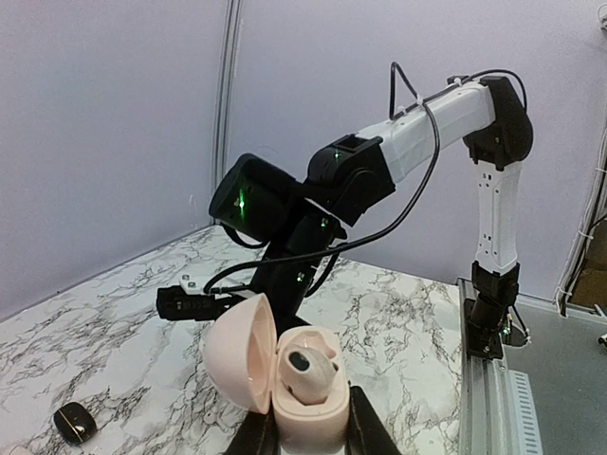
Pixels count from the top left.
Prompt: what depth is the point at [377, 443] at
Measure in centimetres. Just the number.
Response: 6.1

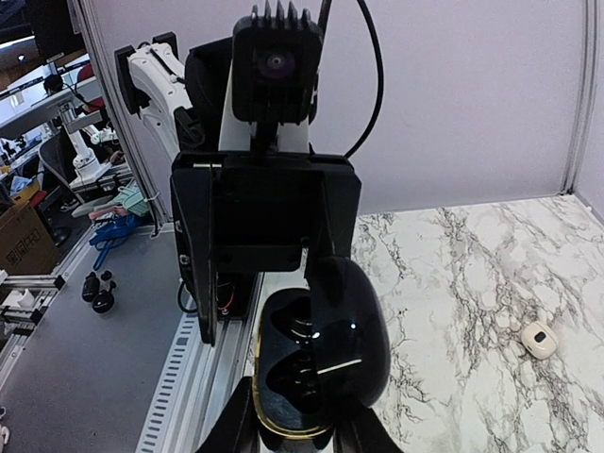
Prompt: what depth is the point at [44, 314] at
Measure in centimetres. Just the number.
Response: 55.2

